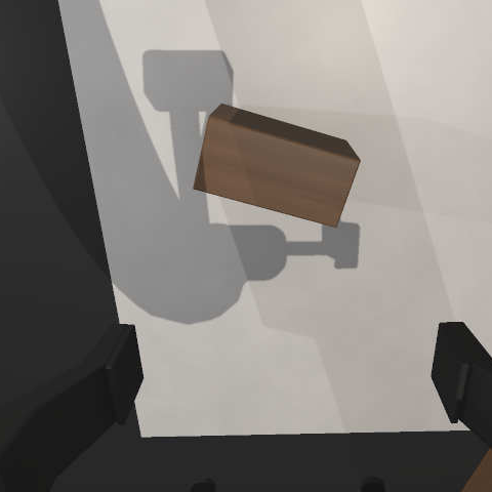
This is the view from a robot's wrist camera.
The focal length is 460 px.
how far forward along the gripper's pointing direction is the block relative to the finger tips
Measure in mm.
102
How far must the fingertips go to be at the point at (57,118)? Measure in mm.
215
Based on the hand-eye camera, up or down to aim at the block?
up
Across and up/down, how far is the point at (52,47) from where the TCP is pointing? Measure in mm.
132 to the left and 90 up
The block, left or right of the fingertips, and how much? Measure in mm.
5 to the left
